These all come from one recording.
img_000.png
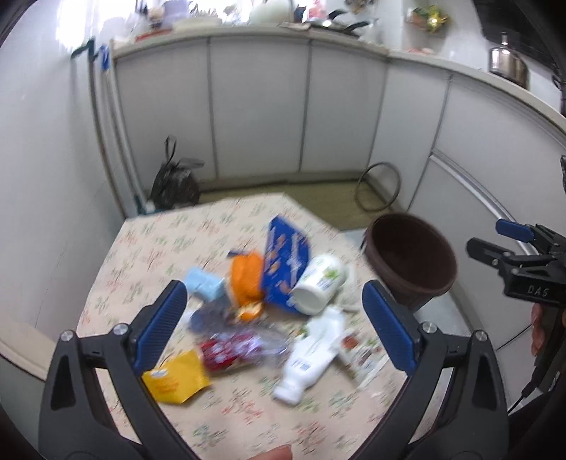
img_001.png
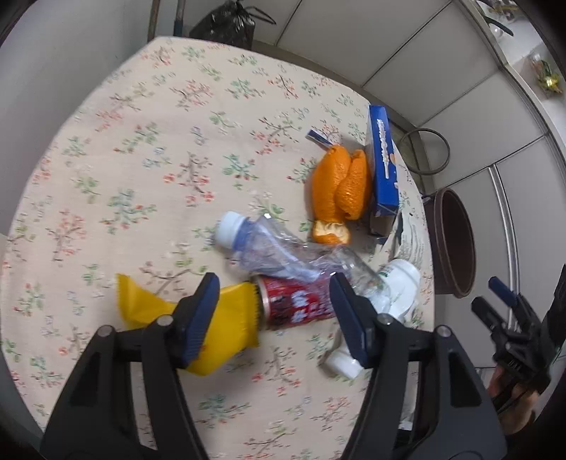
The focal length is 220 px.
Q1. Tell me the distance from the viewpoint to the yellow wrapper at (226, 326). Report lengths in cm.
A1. 14.4 cm

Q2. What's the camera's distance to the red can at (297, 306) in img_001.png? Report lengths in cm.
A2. 15.4 cm

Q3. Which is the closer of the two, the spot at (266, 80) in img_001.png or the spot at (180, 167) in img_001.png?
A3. the spot at (180, 167) in img_001.png

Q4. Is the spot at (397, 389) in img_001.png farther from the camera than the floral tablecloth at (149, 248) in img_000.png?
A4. no

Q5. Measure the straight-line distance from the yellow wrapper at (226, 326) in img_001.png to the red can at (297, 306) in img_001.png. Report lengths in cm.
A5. 5.4 cm

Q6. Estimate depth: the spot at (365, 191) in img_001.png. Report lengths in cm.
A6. 21.5 cm

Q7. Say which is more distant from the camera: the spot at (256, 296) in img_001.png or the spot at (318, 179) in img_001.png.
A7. the spot at (318, 179) in img_001.png

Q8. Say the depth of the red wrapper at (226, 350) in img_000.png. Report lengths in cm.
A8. 24.1 cm

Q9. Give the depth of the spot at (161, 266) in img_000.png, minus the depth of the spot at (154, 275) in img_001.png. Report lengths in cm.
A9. 22.5 cm

